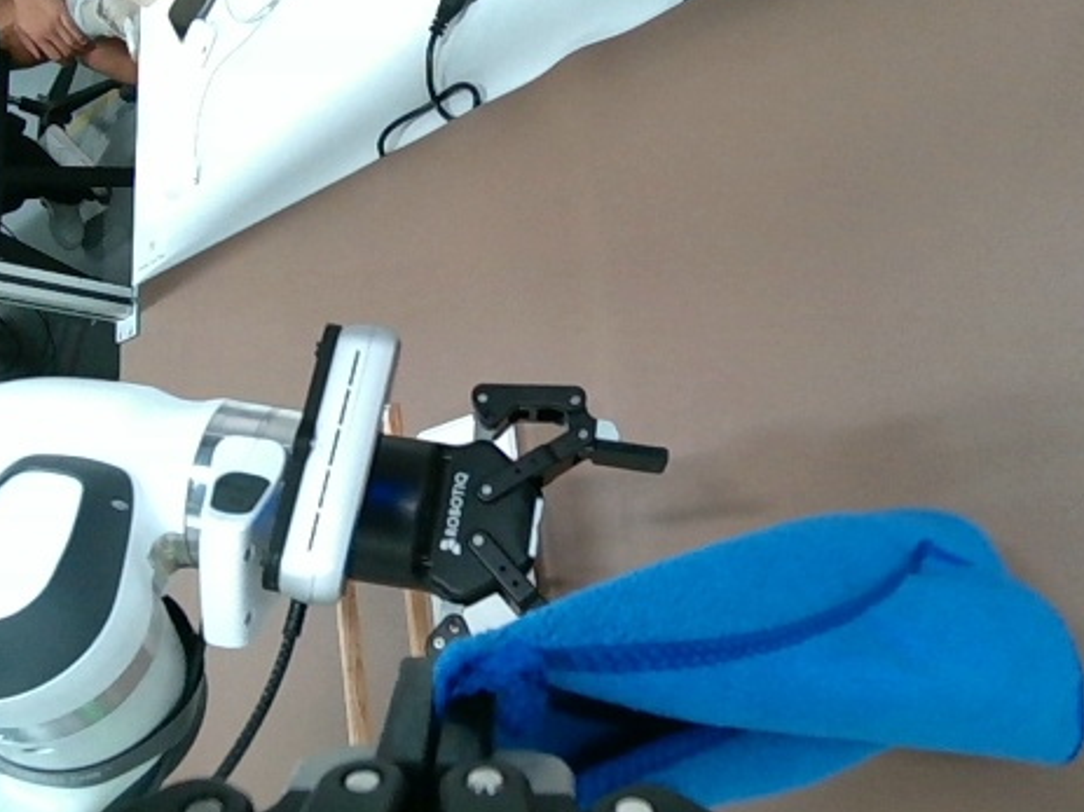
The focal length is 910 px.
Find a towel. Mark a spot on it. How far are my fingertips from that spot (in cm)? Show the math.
Where the fingertips would meet: at (452, 714), depth ≈ 16.4 cm
Towel: at (811, 651), depth ≈ 17.5 cm
Ahead = object depth − fingertip depth = 17.5 − 16.4 = 1.1 cm
Right of the fingertips ≈ 6.9 cm
Down from the fingertips ≈ -0.8 cm
Distance = √(ahead² + right² + down²) = √(1.1² + 6.9² + (-0.8)²) = 7.0 cm
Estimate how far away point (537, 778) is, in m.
0.134
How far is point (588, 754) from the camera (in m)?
0.164
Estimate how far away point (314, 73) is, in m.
0.990
